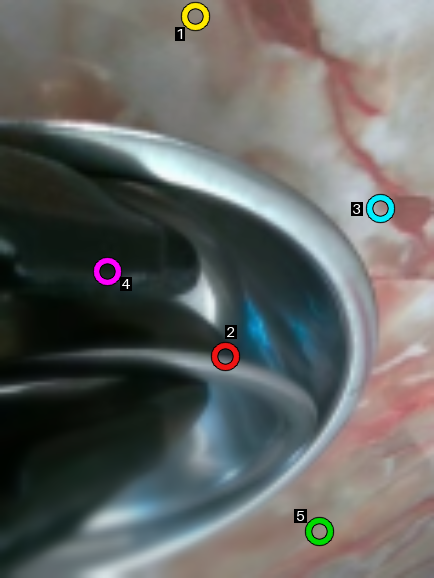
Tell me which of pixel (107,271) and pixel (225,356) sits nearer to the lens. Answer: pixel (107,271)
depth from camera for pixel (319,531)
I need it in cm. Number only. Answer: 37.6
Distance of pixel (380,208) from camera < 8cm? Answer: no
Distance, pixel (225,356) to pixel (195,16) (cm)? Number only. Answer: 7.3
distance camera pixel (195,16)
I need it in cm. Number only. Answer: 10.9
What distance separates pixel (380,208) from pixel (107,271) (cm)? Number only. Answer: 12.4
